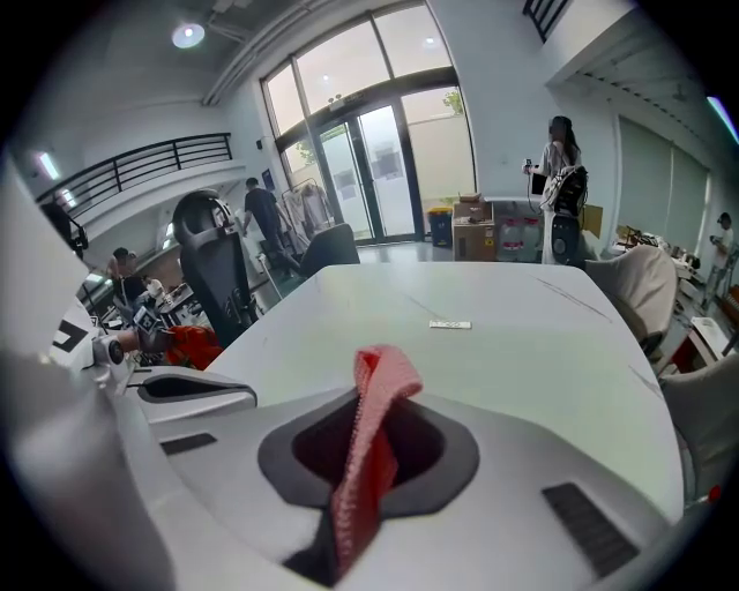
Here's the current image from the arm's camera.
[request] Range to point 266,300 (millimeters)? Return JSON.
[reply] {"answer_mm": 2566}
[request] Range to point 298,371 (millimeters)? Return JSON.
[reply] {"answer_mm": 224}
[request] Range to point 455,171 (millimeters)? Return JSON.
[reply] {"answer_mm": 2149}
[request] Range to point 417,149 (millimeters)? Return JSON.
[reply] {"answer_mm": 2162}
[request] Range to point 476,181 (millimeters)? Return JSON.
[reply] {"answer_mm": 2035}
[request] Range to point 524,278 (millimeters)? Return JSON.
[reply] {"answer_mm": 274}
